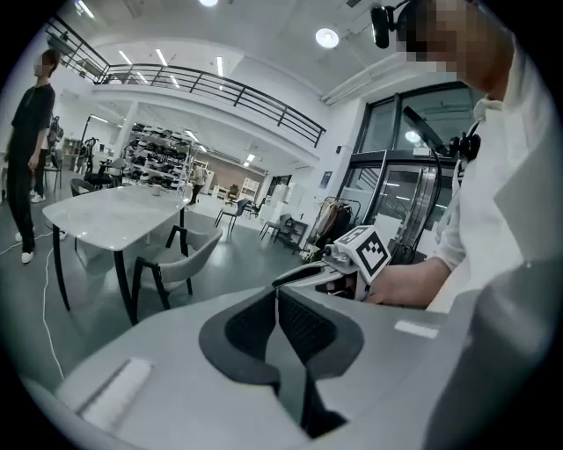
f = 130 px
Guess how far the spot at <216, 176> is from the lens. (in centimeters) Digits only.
515.5
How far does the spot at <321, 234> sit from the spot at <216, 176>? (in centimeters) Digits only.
493.6
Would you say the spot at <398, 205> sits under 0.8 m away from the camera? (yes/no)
No
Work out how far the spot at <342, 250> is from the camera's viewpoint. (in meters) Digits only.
0.199
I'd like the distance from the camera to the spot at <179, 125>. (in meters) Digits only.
3.216
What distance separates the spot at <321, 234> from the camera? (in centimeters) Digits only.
224.2
